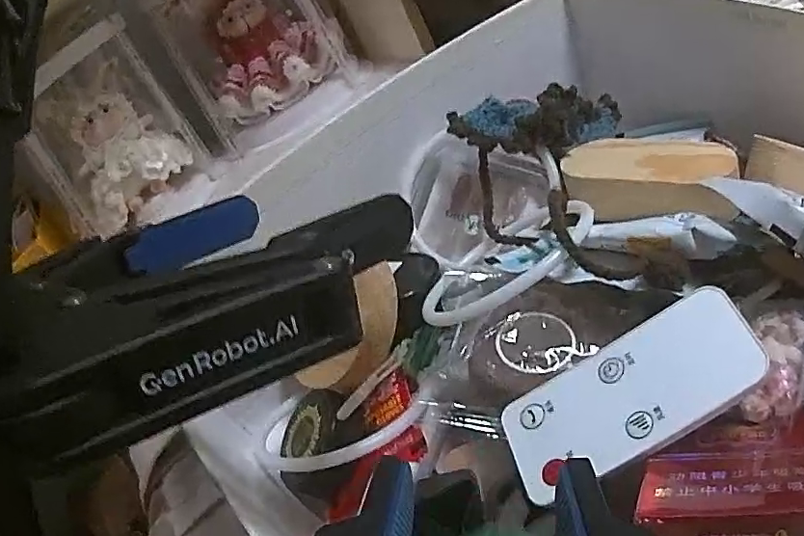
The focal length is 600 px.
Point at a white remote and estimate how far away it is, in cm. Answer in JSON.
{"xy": [655, 385], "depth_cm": 17.4}
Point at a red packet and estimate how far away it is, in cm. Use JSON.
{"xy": [740, 502], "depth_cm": 13.4}
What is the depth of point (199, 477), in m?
0.28
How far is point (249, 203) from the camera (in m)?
0.22
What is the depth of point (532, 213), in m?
0.28
